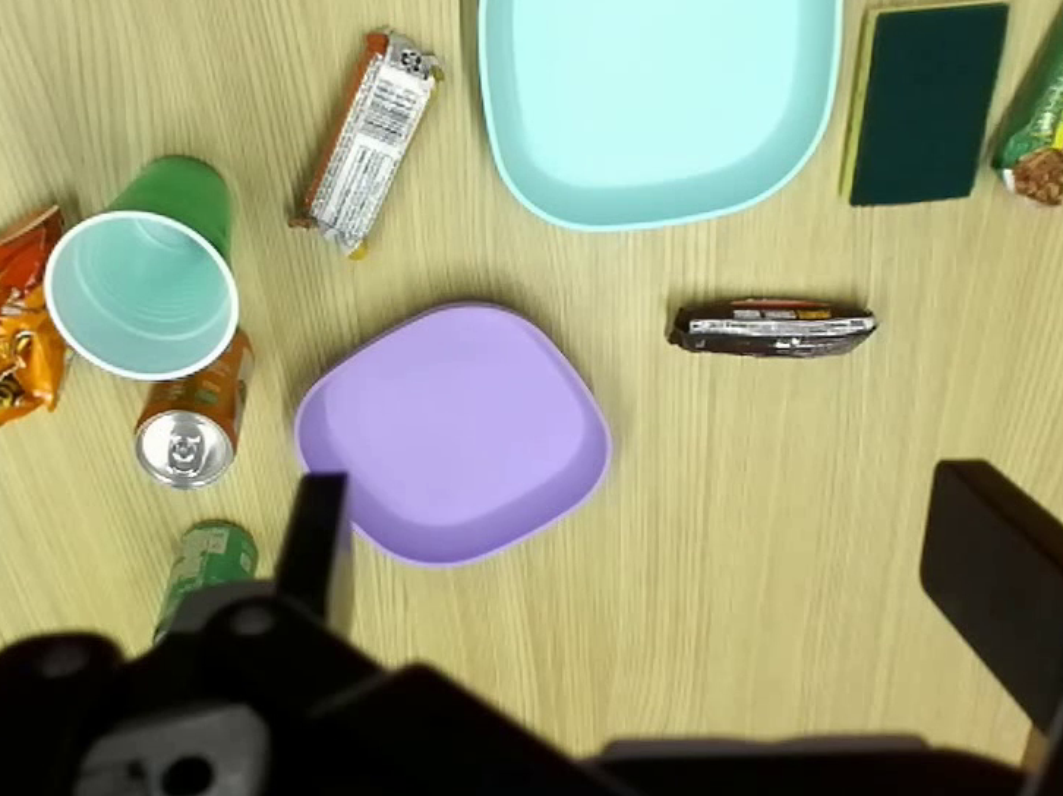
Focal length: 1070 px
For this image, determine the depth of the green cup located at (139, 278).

59.7 cm.

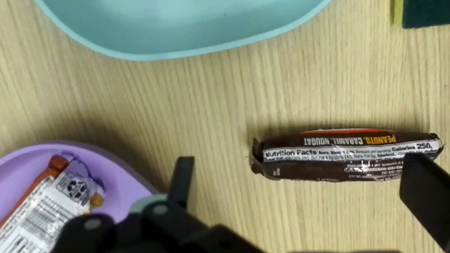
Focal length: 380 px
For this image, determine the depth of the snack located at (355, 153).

24.7 cm.

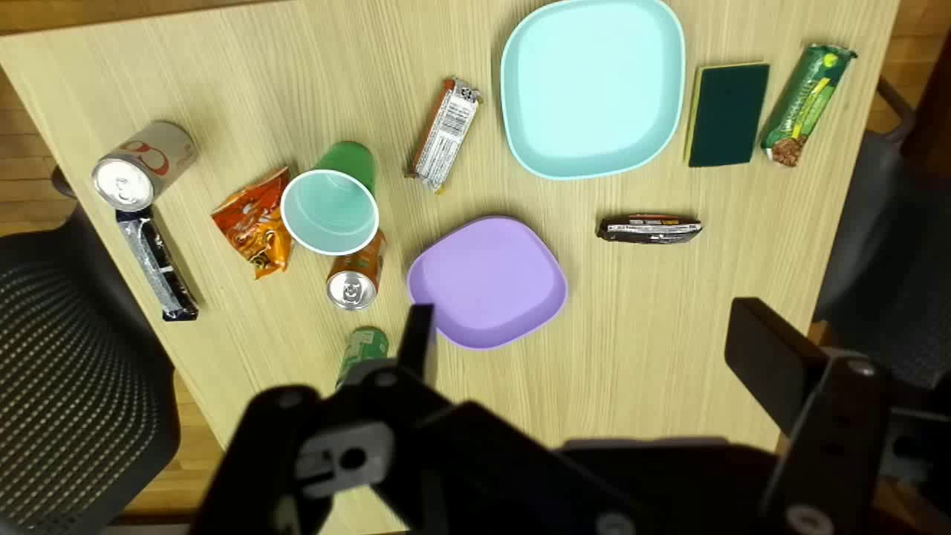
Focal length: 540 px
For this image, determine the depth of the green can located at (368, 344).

72.3 cm.

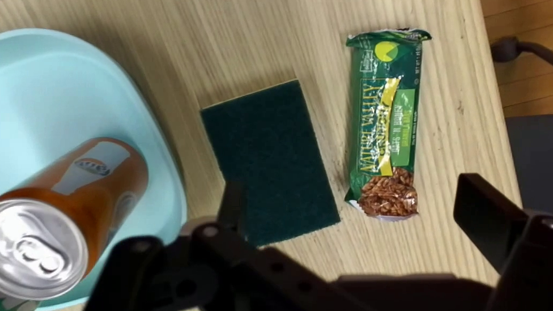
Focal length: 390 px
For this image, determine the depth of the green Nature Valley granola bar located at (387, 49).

24.7 cm.

